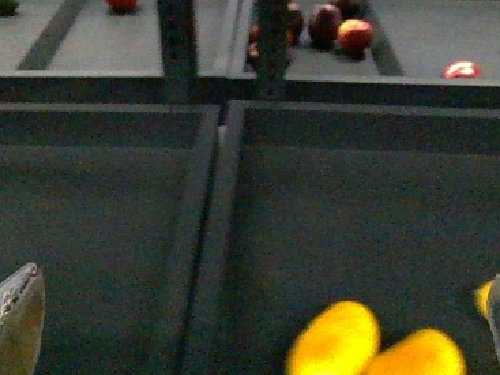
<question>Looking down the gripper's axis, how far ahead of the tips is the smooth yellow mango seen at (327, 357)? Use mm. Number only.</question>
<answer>252</answer>
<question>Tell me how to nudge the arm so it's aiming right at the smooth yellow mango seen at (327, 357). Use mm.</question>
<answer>right by 85, down by 315</answer>
